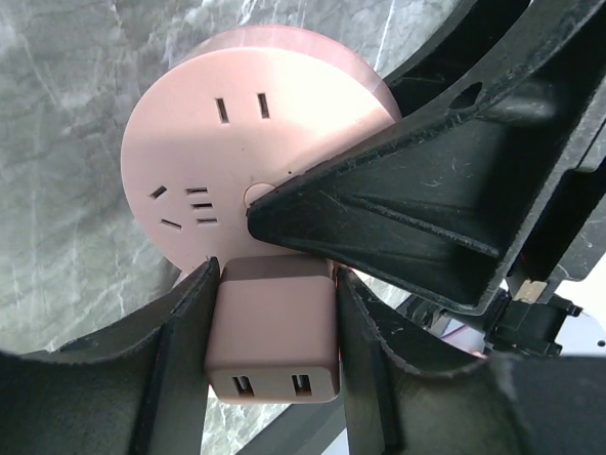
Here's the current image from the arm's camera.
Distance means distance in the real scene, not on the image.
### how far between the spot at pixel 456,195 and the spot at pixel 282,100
0.06 metres

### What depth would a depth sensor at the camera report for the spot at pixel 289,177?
0.13 metres

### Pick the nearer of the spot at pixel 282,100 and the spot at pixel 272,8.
the spot at pixel 282,100

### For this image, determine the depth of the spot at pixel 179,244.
0.15 metres

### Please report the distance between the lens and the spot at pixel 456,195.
0.11 metres

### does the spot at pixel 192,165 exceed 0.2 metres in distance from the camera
no

